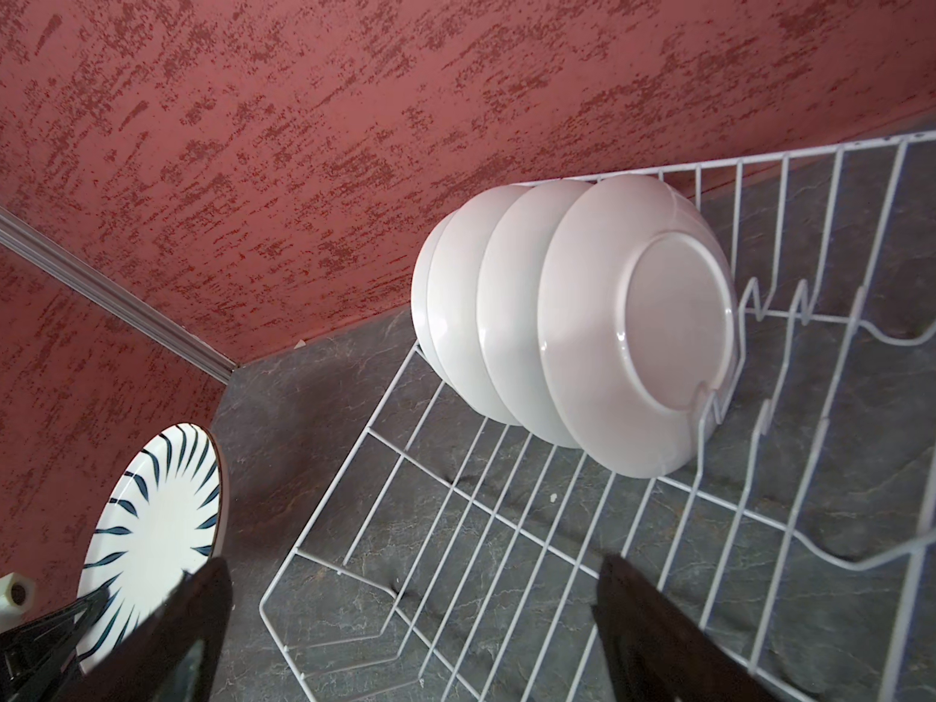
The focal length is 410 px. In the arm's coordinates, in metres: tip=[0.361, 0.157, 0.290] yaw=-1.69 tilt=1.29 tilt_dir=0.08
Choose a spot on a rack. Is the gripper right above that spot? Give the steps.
Rack: at (392, 660)
Where the gripper would land: (650, 690)
Gap right in the picture ≈ -0.202 m
Gap up in the picture ≈ 0.032 m
Picture right, in the arm's axes = (cos(yaw), sin(yaw)) = (cos(-1.69), sin(-1.69)) = (-0.119, -0.993)
Picture up, in the arm's axes = (-sin(yaw), cos(yaw)) = (0.993, -0.119)
Move = gap right × picture right + gap up × picture up = -0.202 × (-0.119, -0.993) + 0.032 × (0.993, -0.119) = (0.056, 0.197) m
Target = tip + move = (0.361, 0.157) + (0.056, 0.197) = (0.417, 0.354) m
Distance to move = √(0.056² + 0.197²) = 0.205 m
Lined up (within 0.02 m)? 0.205 ≥ 0.02, so no
